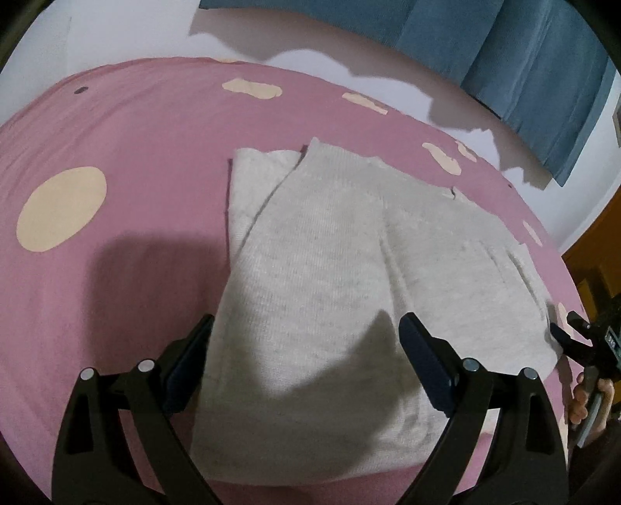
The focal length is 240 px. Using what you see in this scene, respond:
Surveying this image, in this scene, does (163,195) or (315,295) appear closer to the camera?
(315,295)

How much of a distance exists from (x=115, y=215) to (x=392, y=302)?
0.191m

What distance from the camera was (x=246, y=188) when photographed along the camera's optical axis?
0.168 m

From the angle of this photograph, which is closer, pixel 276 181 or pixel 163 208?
pixel 163 208

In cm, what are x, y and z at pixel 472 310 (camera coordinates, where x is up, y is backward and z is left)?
(-5.1, -16.5, -14.0)

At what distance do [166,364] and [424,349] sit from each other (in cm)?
10.0

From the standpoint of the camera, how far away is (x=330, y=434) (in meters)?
0.081

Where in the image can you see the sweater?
[349, 272]

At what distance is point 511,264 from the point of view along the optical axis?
0.814 ft

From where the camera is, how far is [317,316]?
0.116 metres

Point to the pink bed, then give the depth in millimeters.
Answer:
(116, 155), 154 millimeters

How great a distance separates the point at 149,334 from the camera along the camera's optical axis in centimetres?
9.1

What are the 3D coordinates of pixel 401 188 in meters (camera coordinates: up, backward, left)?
(0.067, -0.234, -0.097)

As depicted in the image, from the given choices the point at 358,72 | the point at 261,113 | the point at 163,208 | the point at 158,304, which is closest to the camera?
the point at 158,304

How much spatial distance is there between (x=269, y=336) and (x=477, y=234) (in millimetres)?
289

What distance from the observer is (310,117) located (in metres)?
0.303

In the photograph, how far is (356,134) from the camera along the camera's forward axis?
314 mm

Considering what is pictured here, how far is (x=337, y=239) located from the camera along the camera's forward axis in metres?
0.155

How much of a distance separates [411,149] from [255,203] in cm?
33.3
